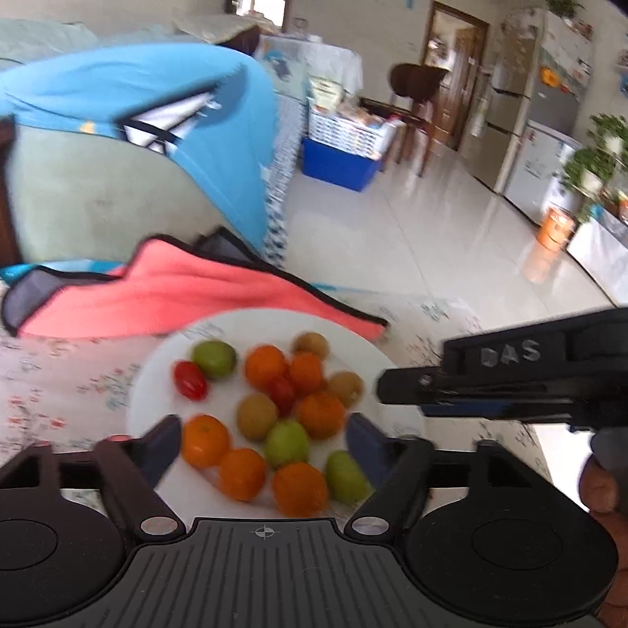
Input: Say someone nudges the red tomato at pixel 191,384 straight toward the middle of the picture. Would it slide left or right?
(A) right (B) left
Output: (A)
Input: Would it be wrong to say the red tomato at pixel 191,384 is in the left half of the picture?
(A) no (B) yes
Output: (A)
